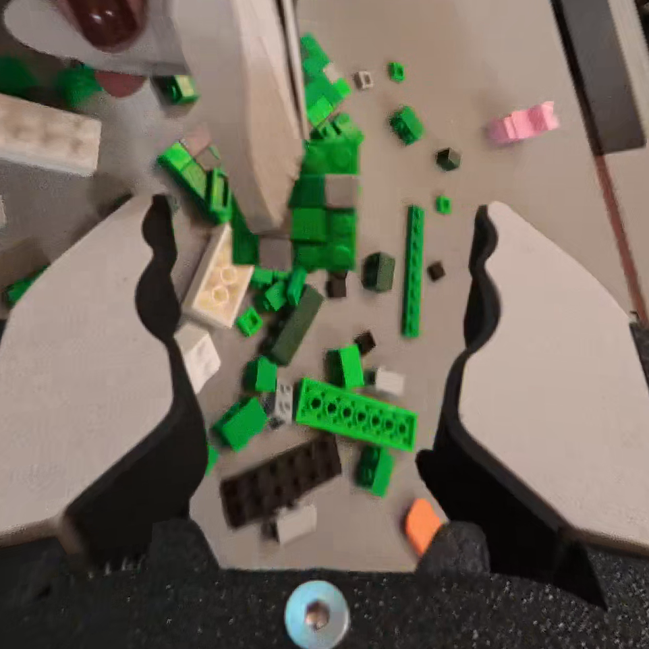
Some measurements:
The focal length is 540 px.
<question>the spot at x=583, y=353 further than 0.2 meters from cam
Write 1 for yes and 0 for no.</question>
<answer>0</answer>
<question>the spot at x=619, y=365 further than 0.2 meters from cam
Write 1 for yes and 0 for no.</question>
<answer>0</answer>
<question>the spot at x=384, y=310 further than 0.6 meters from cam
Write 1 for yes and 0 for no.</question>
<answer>0</answer>
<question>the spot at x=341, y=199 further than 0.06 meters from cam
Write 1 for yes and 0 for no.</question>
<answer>1</answer>
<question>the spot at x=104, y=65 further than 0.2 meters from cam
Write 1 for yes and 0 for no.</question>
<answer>0</answer>
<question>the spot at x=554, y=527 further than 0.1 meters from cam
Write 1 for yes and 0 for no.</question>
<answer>0</answer>
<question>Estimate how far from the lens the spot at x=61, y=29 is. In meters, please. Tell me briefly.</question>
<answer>Around 0.110 meters.</answer>
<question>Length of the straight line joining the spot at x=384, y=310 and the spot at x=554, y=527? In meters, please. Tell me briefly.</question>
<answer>Estimated: 0.186 meters.</answer>
